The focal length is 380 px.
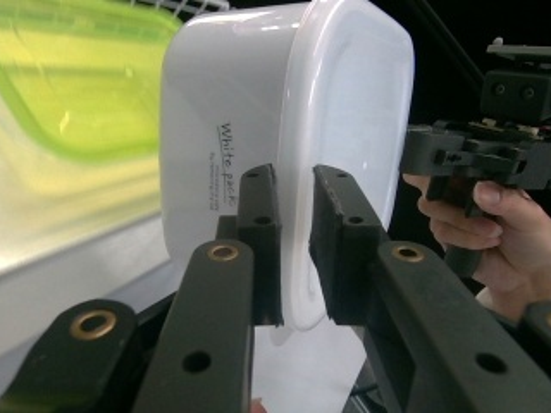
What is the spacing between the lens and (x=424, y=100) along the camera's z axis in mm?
1081

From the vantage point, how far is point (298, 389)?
1.612 feet

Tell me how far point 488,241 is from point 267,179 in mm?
227

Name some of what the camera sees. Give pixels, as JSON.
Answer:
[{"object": "green lid", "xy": [66, 78]}]

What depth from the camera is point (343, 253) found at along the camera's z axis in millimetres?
82

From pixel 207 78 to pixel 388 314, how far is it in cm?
11.0

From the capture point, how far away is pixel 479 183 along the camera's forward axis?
0.787ft

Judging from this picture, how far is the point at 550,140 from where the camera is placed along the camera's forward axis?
25.3 centimetres

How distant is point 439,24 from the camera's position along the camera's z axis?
1.002m

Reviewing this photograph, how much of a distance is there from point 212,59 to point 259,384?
414 mm

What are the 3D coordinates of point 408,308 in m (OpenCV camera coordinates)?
(0.021, 0.017, 0.061)

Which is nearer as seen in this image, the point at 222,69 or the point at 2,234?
the point at 222,69

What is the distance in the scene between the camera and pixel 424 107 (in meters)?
1.087

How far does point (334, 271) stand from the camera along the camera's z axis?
84 mm

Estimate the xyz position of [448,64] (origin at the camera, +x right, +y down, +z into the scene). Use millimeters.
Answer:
(470, -387, 1020)

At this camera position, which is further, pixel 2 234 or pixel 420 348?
pixel 2 234

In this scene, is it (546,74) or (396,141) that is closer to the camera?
(396,141)
